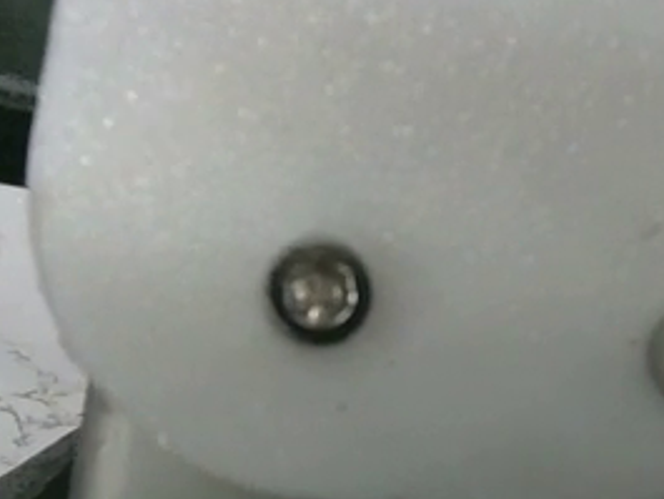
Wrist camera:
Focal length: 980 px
- camera-to-point at column 21, row 257 distance (cm): 23.6
- the point at column 427, row 404 depth (from camera) (cm): 4.8
- the point at column 472, row 21 range from camera (cm): 4.9
- the point at column 334, row 462 camera depth (cm): 4.7
- the point at column 73, row 399 camera distance (cm): 24.5
- the point at column 377, row 372 depth from viewpoint (cm): 4.8
- depth of the point at column 384, row 231 (cm): 4.8
- direct distance the point at column 21, row 257–the point at column 384, row 231 (cm): 20.3
